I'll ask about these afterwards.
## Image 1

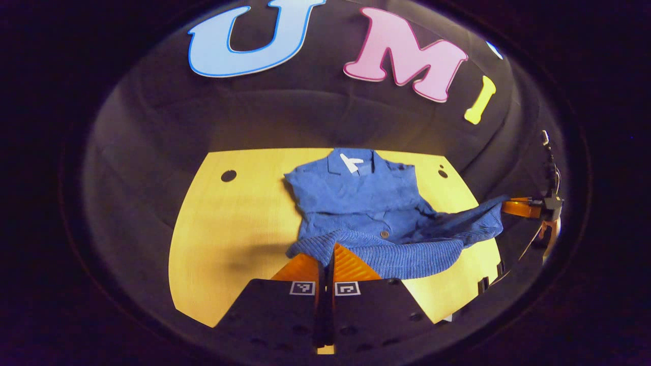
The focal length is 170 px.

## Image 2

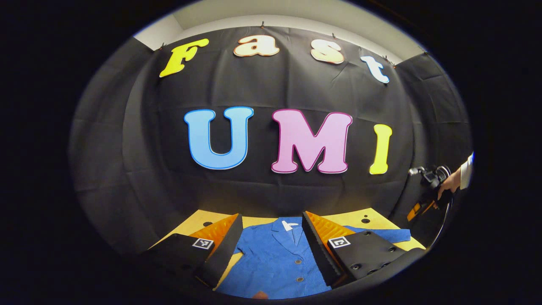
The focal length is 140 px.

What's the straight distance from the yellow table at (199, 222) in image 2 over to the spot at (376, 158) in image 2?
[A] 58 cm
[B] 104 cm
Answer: B
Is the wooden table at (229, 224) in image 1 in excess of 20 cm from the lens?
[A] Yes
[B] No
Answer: A
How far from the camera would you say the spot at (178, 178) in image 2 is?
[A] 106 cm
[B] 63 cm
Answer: B
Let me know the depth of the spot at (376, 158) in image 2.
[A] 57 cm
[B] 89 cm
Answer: A
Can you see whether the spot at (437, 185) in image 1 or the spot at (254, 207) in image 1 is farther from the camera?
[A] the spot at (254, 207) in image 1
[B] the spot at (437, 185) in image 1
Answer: B
